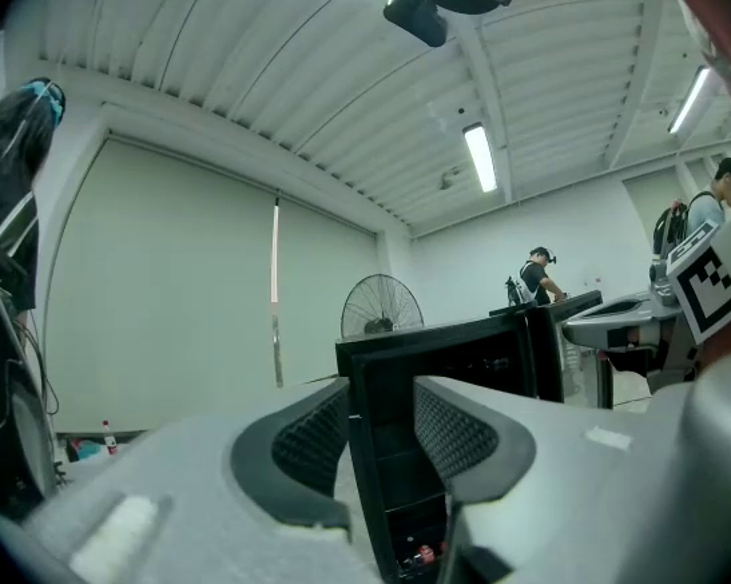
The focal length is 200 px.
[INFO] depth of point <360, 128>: 1.8 meters
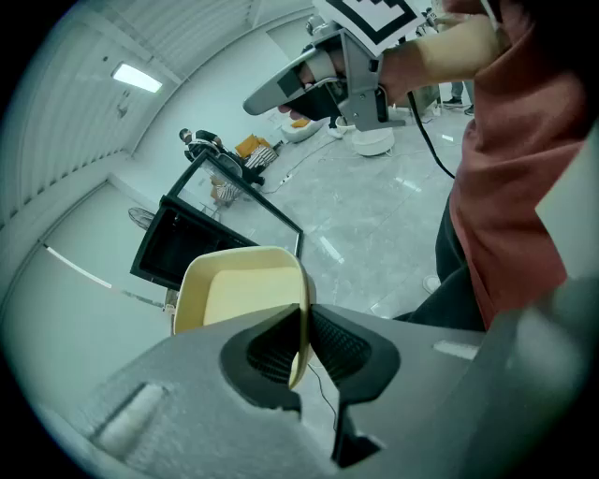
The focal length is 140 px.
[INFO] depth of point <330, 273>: 1.1 meters
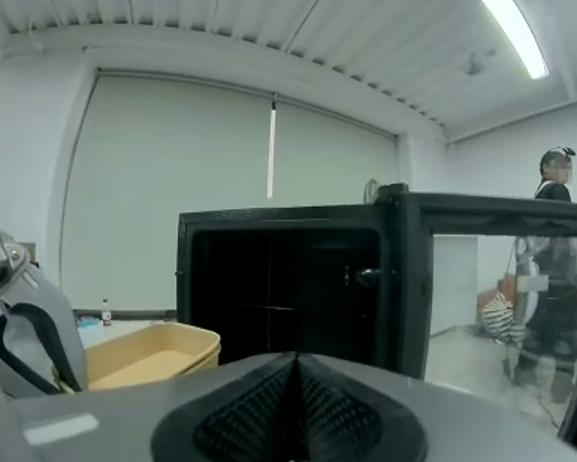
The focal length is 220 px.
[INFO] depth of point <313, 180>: 2.5 meters
